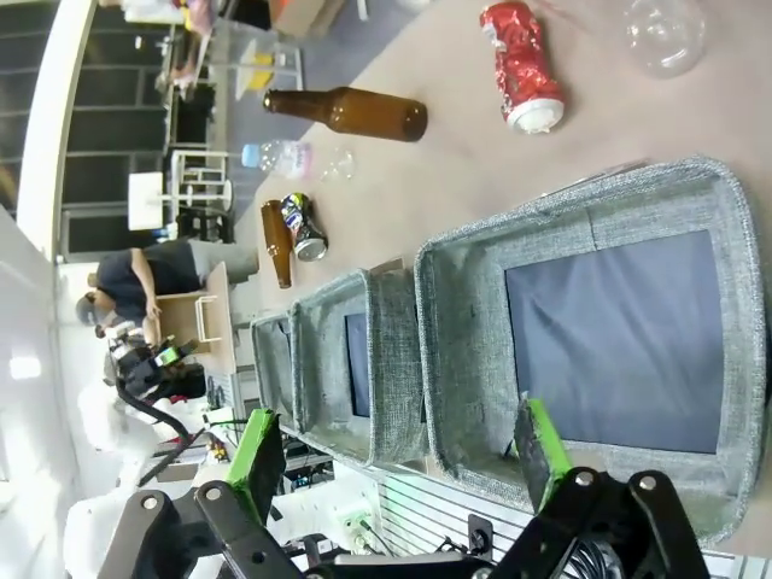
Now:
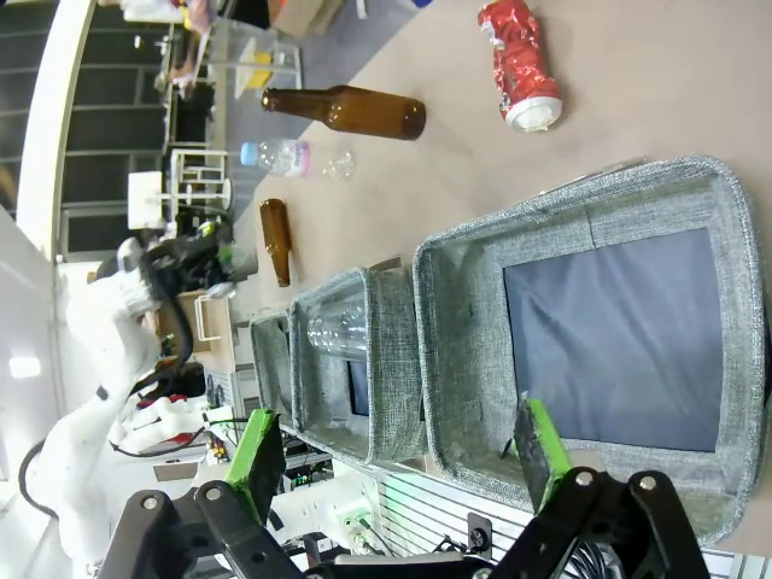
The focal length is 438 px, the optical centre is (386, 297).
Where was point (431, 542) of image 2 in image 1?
[431, 543]
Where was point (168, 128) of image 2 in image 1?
[169, 129]
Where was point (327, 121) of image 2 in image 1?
[329, 122]
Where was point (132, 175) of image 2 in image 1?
[132, 176]
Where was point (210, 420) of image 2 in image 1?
[210, 421]
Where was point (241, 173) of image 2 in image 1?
[242, 174]
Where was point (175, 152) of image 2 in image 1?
[176, 153]
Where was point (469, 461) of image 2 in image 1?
[470, 462]
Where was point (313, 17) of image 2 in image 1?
[314, 18]
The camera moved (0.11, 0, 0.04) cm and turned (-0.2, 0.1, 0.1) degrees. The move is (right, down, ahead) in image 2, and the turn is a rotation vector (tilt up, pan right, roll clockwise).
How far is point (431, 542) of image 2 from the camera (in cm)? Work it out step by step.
Match in image 1: (431, 543)
Lens distortion: too large to triangulate
Estimated depth ≈ 77.8 cm
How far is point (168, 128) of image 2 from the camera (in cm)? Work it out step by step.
Match in image 1: (169, 129)
Lens distortion: too large to triangulate
Estimated depth ≈ 466.3 cm
